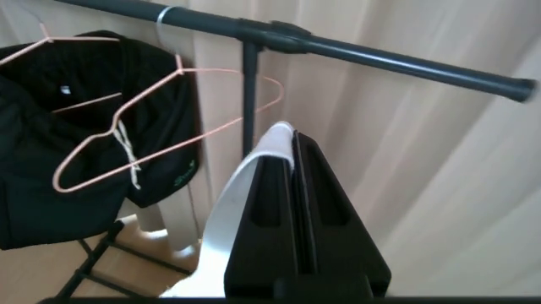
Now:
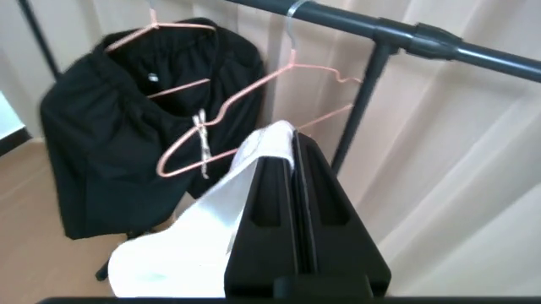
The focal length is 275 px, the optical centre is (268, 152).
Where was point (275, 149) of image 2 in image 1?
moved
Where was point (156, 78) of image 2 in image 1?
[69, 91]
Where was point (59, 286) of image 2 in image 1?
out of view
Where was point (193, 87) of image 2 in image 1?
[107, 100]
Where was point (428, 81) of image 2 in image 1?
[342, 74]
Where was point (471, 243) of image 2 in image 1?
[411, 225]
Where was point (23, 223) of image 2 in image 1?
out of view
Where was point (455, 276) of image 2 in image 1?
[405, 258]
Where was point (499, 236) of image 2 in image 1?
[433, 216]
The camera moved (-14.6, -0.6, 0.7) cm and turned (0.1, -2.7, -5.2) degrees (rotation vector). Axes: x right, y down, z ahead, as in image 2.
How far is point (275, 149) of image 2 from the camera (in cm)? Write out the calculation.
In image 1: it moved, so can't triangulate
Depth ≈ 11.5 cm
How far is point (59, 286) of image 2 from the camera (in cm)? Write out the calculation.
In image 1: out of view, so can't triangulate
Depth ≈ 117.6 cm
